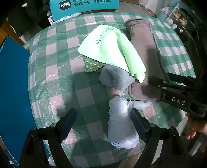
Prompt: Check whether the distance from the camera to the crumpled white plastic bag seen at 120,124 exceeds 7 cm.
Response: Yep

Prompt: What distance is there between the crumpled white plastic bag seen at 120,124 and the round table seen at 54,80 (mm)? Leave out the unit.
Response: 151

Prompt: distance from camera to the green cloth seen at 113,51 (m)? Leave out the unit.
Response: 0.134

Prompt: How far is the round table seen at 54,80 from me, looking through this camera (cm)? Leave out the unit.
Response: 14.5

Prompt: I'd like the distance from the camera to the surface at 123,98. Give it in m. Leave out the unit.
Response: 0.128

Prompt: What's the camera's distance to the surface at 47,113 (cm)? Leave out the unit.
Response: 12.7

